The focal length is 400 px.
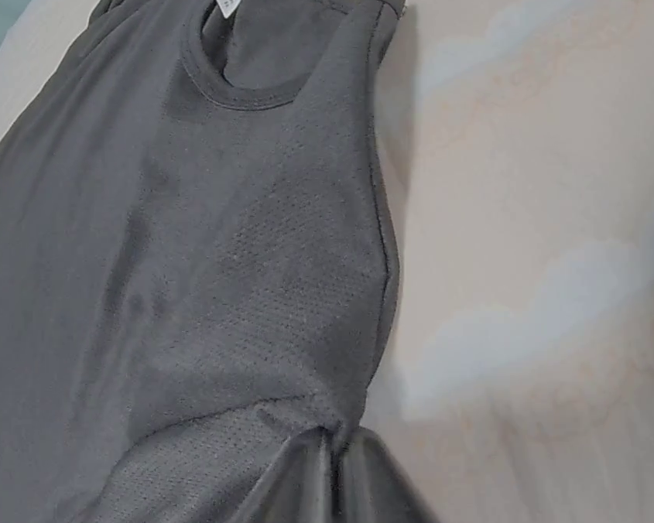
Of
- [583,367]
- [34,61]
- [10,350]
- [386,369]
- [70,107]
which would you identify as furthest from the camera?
[34,61]

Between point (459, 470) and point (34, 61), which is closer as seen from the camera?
point (459, 470)

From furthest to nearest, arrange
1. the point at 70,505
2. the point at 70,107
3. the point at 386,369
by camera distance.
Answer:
the point at 70,107 > the point at 70,505 > the point at 386,369

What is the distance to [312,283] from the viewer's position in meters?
0.103

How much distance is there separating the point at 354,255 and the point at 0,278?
0.290 m

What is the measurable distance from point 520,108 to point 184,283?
0.121 m

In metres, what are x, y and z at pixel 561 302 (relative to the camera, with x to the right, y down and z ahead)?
(0.052, 0.010, 0.081)

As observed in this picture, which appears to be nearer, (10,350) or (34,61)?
(10,350)

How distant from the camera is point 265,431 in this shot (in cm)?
10.0

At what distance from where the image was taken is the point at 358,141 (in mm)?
106

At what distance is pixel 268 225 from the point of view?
0.110 m

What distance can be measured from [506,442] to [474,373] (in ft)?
0.055

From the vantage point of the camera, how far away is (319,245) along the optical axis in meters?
0.104

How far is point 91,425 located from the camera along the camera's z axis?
0.500 feet

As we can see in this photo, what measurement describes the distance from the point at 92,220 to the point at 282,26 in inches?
5.31

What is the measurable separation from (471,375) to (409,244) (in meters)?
0.036

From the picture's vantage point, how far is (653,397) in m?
0.067

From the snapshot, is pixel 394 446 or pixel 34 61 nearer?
pixel 394 446

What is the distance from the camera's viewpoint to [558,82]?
0.092m

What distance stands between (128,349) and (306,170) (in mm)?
104

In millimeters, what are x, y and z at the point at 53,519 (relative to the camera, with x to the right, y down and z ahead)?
(-128, 125, 150)

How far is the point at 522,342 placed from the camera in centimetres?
8.4

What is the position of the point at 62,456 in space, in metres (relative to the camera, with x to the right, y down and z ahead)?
(-0.124, 0.095, 0.160)
